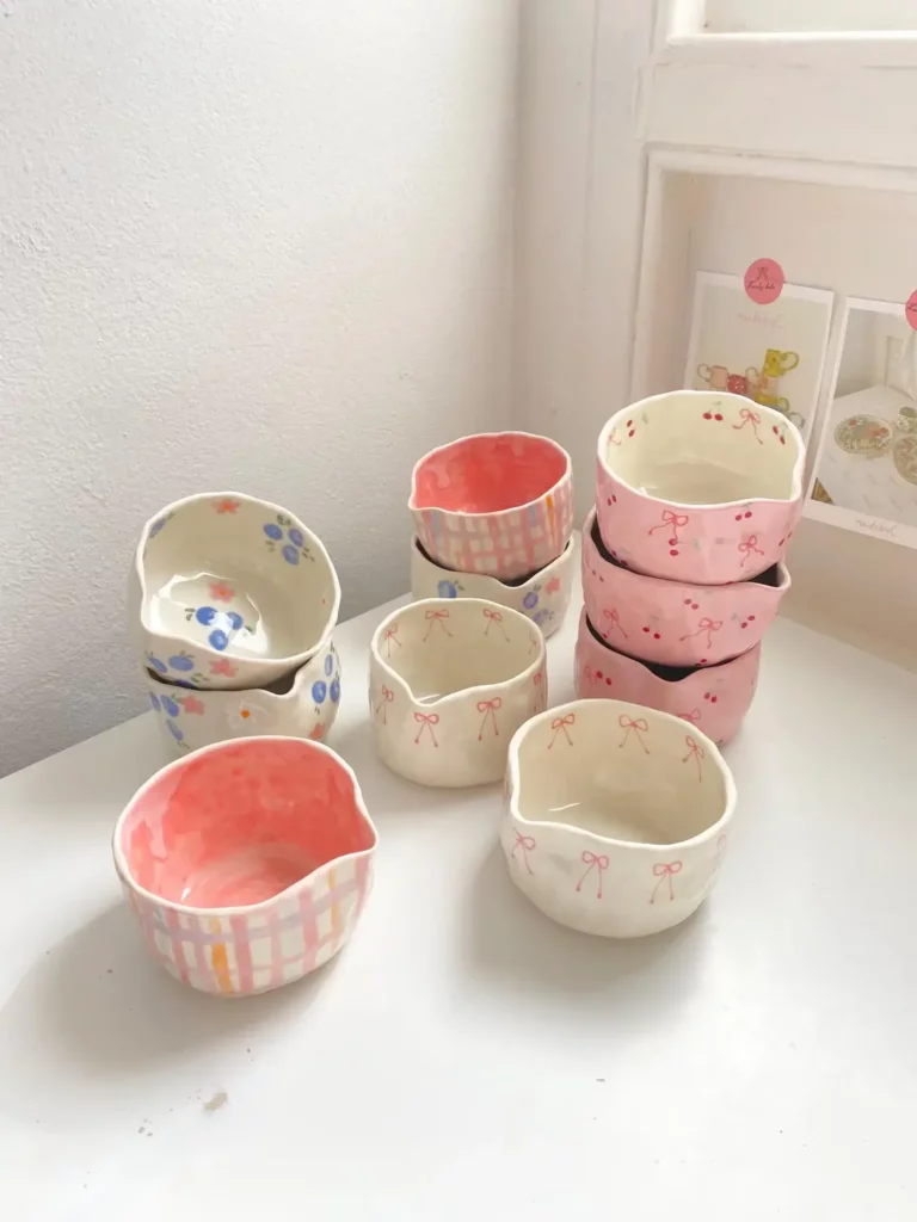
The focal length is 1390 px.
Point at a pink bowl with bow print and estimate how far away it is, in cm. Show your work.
Pixel: (675, 609)
Edges: (584, 592), (768, 625)
Apparent size = sqrt((768 - 584)^2 + (625 - 592)^2) = 187 px
Physical size ≈ 9.4 cm
Distance = focal length * physical size / apparent size = 1390 * 9.4 / 187 = 69.9 cm
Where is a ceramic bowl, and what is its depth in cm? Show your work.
Pixel: (247, 863)
Edges: (154, 958), (343, 760)
Apparent size = sqrt((343 - 154)^2 + (958 - 760)^2) = 274 px
Physical size ≈ 12.9 cm
Distance = focal length * physical size / apparent size = 1390 * 12.9 / 274 = 65.4 cm
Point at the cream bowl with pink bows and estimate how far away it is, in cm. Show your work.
Pixel: (615, 818)
Edges: (557, 708), (674, 923)
Apparent size = sqrt((674 - 557)^2 + (923 - 708)^2) = 245 px
Physical size ≈ 11.8 cm
Distance = focal length * physical size / apparent size = 1390 * 11.8 / 245 = 66.9 cm
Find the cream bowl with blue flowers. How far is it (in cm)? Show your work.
Pixel: (229, 593)
Edges: (131, 591), (339, 596)
Apparent size = sqrt((339 - 131)^2 + (596 - 591)^2) = 208 px
Physical size ≈ 11.4 cm
Distance = focal length * physical size / apparent size = 1390 * 11.4 / 208 = 76.2 cm
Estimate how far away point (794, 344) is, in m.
0.831
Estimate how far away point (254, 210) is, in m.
0.781
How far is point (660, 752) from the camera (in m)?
0.682
